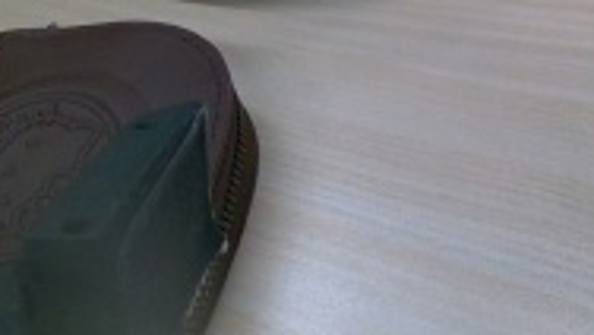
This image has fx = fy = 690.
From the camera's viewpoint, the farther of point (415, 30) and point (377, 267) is point (415, 30).
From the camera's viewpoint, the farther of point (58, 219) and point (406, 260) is point (406, 260).
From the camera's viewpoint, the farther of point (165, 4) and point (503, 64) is point (165, 4).
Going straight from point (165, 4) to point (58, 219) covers 18 cm.
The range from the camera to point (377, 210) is 17 cm.
